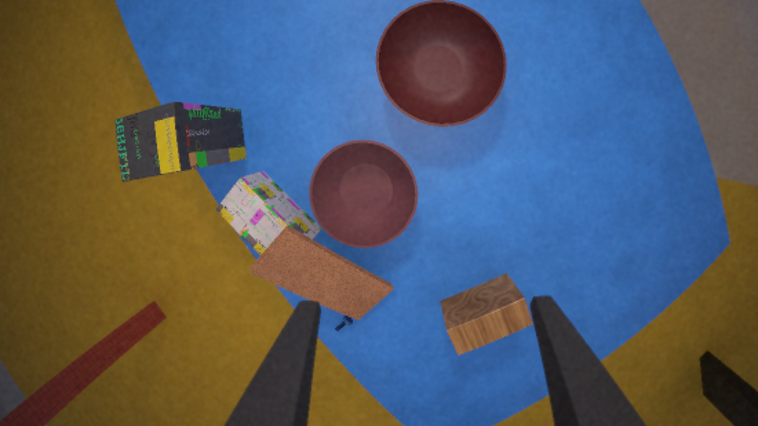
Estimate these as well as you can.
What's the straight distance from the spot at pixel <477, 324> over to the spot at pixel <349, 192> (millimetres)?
209

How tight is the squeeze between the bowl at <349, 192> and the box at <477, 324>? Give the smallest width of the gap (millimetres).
111

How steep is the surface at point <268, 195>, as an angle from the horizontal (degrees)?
89

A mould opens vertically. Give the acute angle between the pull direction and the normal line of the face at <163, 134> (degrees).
0

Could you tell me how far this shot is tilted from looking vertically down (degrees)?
13

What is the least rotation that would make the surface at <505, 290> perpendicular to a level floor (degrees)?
0

